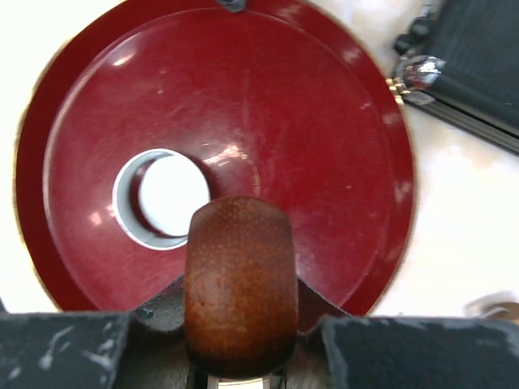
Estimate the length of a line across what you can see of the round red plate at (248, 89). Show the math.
True size ≈ 29.6 cm
Edges: (17, 152), (411, 158)
Size in pixels = √((411 - 17)² + (158 - 152)²) = 394 px
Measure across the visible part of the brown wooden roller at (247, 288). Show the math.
True size ≈ 2.1 cm
Edges: (184, 288), (297, 288)
Size in pixels = 297 - 184 = 113 px
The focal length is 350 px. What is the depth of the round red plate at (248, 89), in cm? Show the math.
Distance from the camera = focal length × true size / size in pixels = 350 × 29.6 / 394 = 26.3 cm
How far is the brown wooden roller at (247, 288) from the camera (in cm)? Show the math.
Distance from the camera = focal length × true size / size in pixels = 350 × 2.1 / 113 = 6.5 cm
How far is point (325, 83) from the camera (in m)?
0.273
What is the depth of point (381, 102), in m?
0.264
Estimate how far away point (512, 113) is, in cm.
21.4
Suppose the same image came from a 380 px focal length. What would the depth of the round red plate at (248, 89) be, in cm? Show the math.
Distance from the camera = focal length × true size / size in pixels = 380 × 29.6 / 394 = 28.5 cm
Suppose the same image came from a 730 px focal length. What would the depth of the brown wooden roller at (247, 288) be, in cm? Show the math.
Distance from the camera = focal length × true size / size in pixels = 730 × 2.1 / 113 = 13.6 cm
